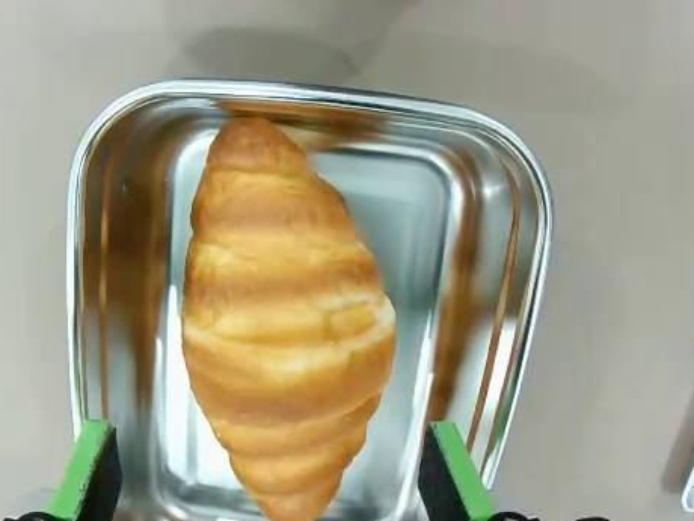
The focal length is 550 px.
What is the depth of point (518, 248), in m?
0.141
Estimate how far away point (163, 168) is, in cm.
18.1
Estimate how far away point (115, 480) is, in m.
0.120
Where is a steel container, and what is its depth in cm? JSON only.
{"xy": [101, 331], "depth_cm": 16.1}
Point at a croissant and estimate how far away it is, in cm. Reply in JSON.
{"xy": [285, 319], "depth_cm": 15.6}
